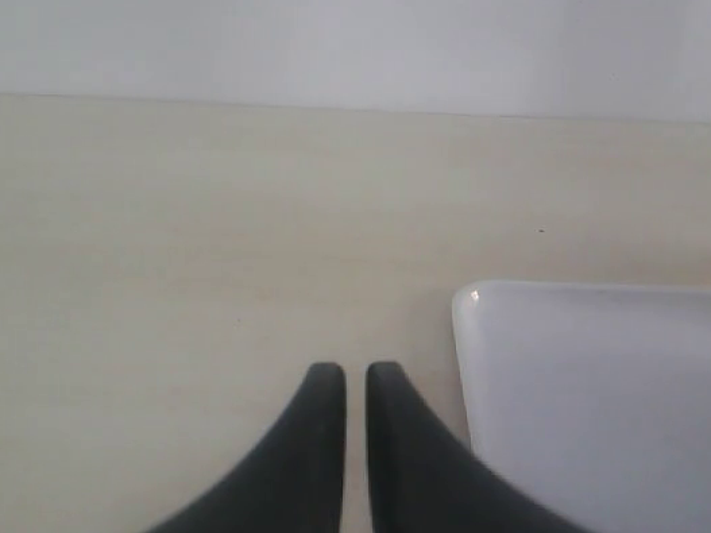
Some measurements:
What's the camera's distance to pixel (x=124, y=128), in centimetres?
57.9 centimetres

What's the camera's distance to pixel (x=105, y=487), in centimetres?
30.8 centimetres

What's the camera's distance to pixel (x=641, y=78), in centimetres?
57.6 centimetres

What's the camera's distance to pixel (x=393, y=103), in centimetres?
60.5 centimetres

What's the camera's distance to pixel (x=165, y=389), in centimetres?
35.5 centimetres

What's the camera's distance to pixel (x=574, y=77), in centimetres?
57.9 centimetres

